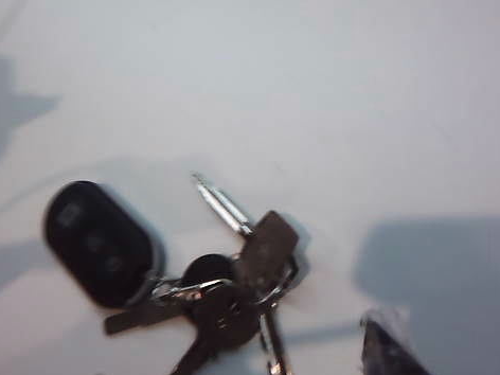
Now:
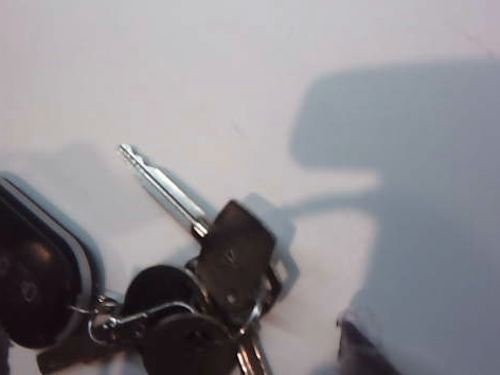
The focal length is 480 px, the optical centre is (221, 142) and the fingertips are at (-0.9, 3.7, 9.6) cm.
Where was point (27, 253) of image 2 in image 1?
[117, 237]
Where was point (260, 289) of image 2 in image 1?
[282, 274]
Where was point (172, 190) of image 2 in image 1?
[226, 204]
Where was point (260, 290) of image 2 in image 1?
[282, 275]
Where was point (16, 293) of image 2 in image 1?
[102, 265]
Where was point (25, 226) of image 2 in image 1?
[119, 218]
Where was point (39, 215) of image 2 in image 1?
[129, 213]
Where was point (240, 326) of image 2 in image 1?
[264, 297]
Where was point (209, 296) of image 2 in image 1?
[245, 278]
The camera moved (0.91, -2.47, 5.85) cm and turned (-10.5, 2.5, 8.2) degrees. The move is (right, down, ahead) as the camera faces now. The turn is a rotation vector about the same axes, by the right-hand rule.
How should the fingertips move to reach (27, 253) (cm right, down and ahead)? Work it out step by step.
Match in image 1: (117, 237)
Lens distortion: small
Corrected for the turn = (117, 237) rotated by (10.5, -2.5, -8.2) degrees = (106, 164)
Disparity in y = 164 - 253 = -89 px
Pixels from centre = 164 - 142 = 22 px
Depth = (focal length * move down - pixels from centre * move ahead) / disparity = (480 * (-2.47) - 22 * 5.85) / (-89) = (-1185.6 - 128.7) / (-89) = -1314.3 / (-89) = 14.8 cm
Right of the camera = (x - centre x) * depth / focal length = (27 - 221) * 14.8 / 480 = -6.0 cm
Down from the camera = (y - centre y) * depth / focal length = (253 - 142) * 14.8 / 480 = 3.4 cm
Offset = (right, down, depth) - fingertips = (-6.0, 3.4, 14.8) - (-0.9, 3.7, 9.6) = (-5.1, -0.3, 5.2) cm
Between the fingers? no
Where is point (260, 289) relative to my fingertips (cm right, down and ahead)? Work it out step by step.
Match in image 1: (282, 274)
Lens distortion: small
Corrected for the turn = (282, 274) rotated by (10.5, -2.5, -8.2) degrees = (271, 175)
Disparity in y = 175 - 289 = -114 px
Pixels from centre = 175 - 142 = 33 px
Depth = (focal length * move down - pixels from centre * move ahead) / disparity = (480 * (-2.47) - 33 * 5.85) / (-114) = (-1185.6 - 193.05) / (-114) = -1378.65 / (-114) = 12.1 cm
Right of the camera = (x - centre x) * depth / focal length = (260 - 221) * 12.1 / 480 = 1.0 cm
Down from the camera = (y - centre y) * depth / focal length = (289 - 142) * 12.1 / 480 = 3.7 cm
Offset = (right, down, depth) - fingertips = (1.0, 3.7, 12.1) - (-0.9, 3.7, 9.6) = (1.9, 0.0, 2.5) cm
Between the fingers? no
